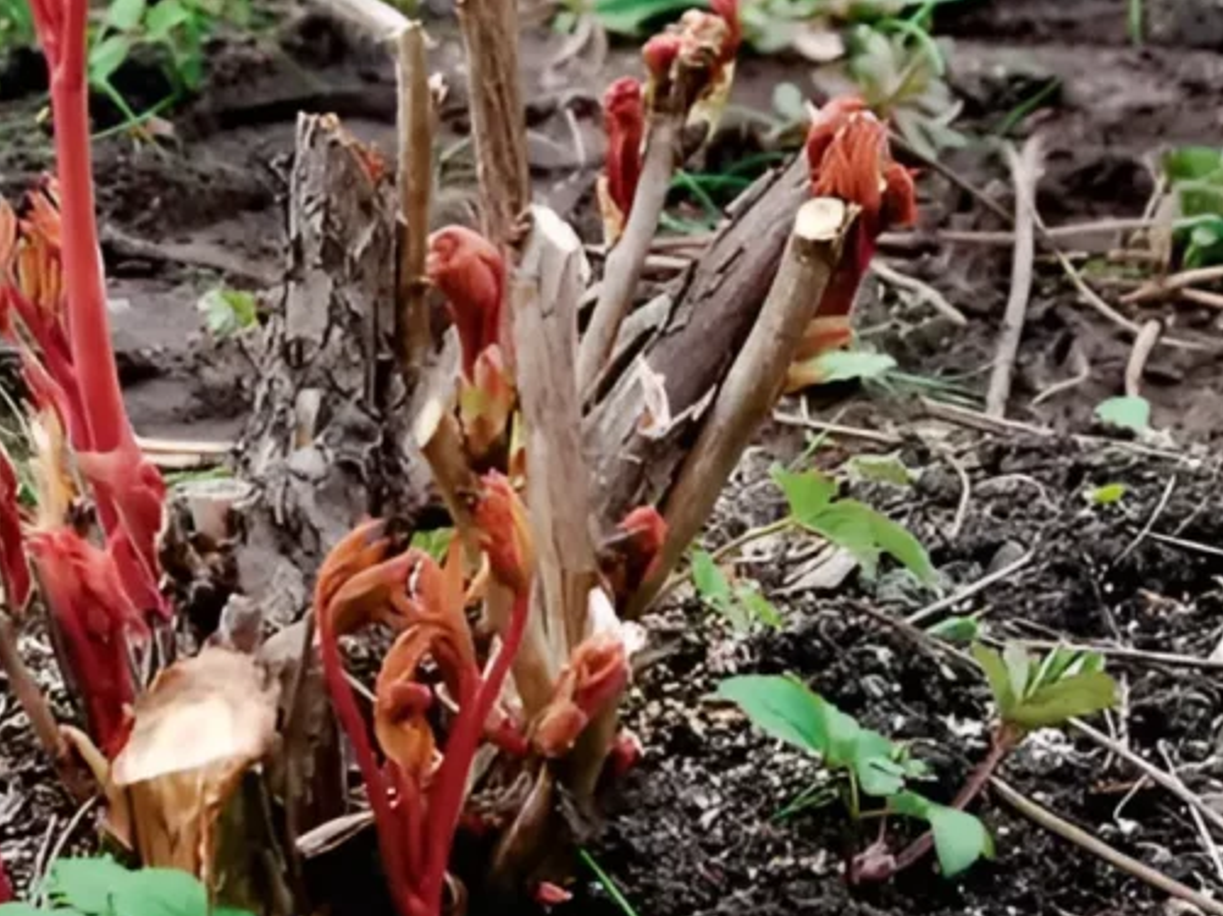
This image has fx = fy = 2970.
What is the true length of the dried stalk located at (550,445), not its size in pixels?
~0.095 metres

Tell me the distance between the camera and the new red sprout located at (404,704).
~0.504 metres

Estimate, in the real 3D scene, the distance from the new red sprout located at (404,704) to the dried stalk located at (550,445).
~0.085 metres

